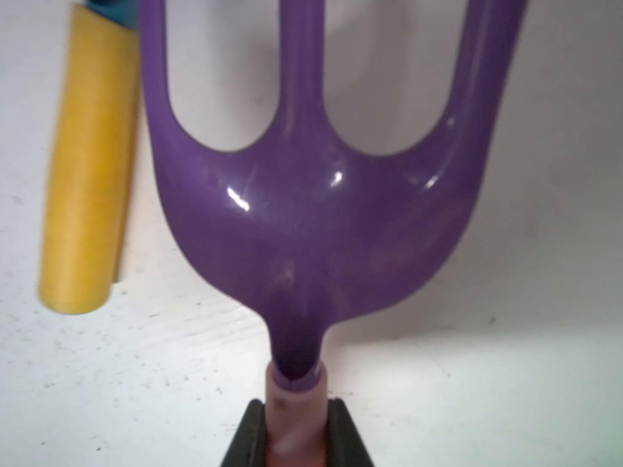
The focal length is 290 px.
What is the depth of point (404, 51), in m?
0.076
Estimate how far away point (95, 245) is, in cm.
10.5
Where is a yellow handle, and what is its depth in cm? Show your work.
Position in the image: (88, 187)
Edge pixels: (74, 313), (107, 20)
Span in pixels = √((107 − 74)² + (313 − 20)²) = 295 px
Physical span ≈ 9.6 cm
Depth = focal length × physical span / span in pixels = 290 × 9.6 / 295 = 9.4 cm
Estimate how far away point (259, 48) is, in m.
0.084
